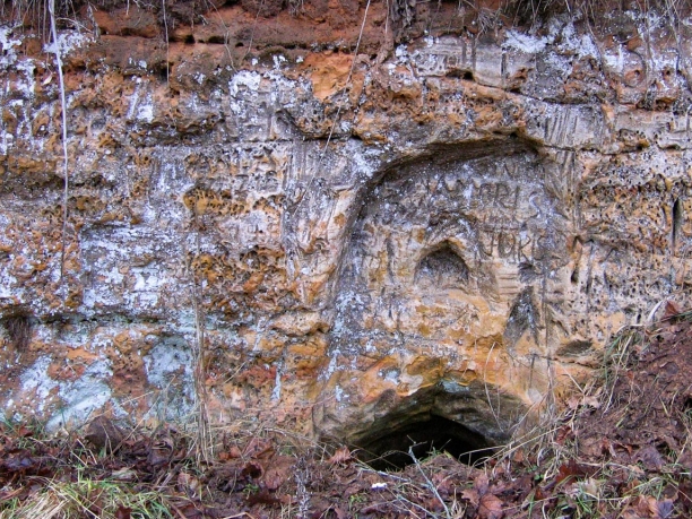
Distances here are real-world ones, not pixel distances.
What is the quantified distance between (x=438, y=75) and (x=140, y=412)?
1.82m

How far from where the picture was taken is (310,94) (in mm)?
2863

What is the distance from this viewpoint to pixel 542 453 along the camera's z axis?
2.85m

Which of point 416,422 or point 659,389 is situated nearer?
point 659,389

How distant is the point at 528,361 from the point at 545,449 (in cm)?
44

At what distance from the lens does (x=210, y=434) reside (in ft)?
9.65

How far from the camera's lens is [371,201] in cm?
310

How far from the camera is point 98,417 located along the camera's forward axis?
3.07 m

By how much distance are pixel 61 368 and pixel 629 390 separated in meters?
2.27

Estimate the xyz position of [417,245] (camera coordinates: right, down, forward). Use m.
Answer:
(0.30, -0.06, 3.14)

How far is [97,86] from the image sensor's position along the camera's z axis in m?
2.90

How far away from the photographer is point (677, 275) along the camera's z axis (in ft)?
9.72

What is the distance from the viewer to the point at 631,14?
111 inches

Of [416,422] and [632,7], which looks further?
[416,422]

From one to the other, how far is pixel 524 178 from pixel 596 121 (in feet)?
1.16

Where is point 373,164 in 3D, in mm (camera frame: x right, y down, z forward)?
(108, -370, 2941)

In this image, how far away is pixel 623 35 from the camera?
111 inches

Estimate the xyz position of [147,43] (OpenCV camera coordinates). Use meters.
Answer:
(-0.74, -0.81, 2.87)

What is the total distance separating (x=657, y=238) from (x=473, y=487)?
4.00 ft

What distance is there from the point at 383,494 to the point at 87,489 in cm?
103
